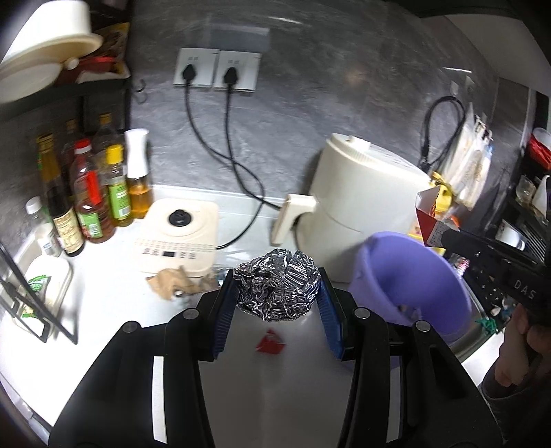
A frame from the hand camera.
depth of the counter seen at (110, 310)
approximately 24.1 cm
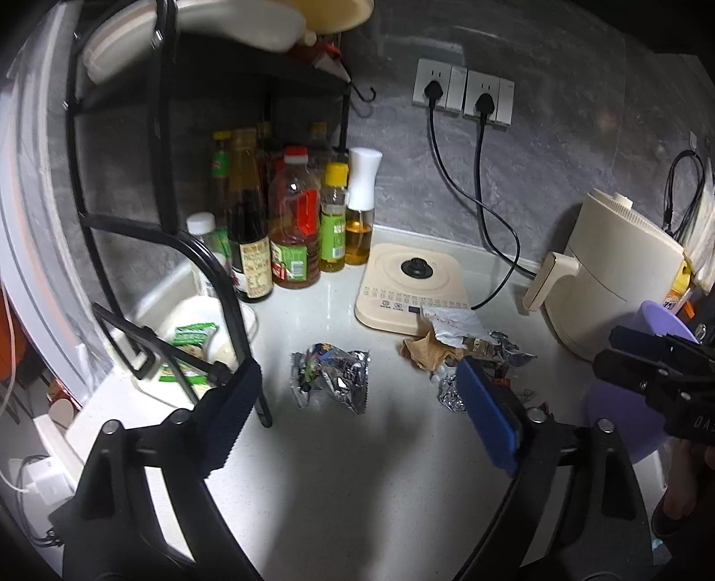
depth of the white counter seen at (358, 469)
approximately 21.8 cm
